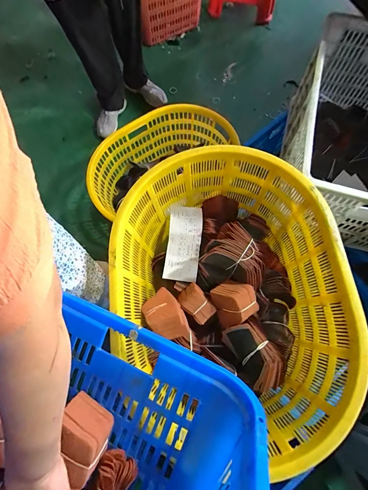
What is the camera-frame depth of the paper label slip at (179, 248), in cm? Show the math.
Edge pixels: (188, 207), (178, 281)
Real size across the line of sight ~ 21.2 cm
Size in pixels = sqrt((188 - 178)**2 + (281 - 207)**2) = 75 px
Focal length ~ 260 px
Depth = focal length * real size / size in pixels = 260 * 21.2 / 75 = 73.5 cm
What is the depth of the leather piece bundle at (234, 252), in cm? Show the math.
Edge pixels: (236, 221), (236, 282)
Real size across the line of sight ~ 15.8 cm
Size in pixels = 282 - 221 = 61 px
Depth = focal length * real size / size in pixels = 260 * 15.8 / 61 = 67.3 cm
